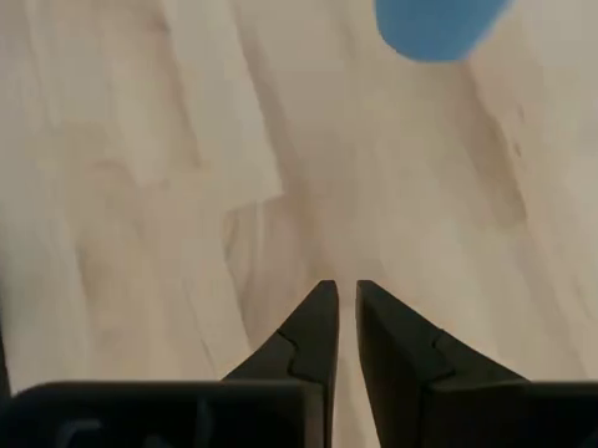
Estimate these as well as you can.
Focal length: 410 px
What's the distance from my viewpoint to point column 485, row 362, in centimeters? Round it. 6 cm
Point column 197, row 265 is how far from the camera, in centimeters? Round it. 25 cm
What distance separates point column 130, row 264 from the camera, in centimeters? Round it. 26 cm
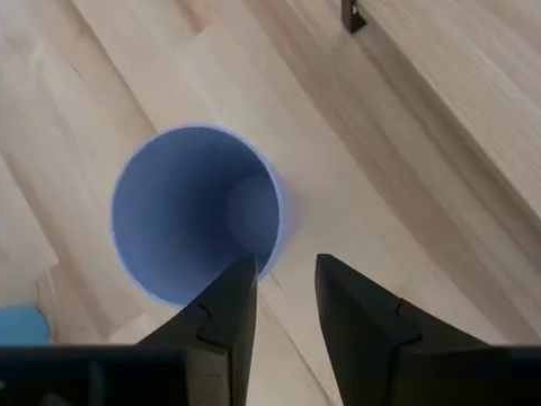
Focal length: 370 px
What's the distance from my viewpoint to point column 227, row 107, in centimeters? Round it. 28 cm
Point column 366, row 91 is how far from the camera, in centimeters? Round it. 26 cm
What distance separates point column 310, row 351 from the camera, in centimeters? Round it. 27 cm
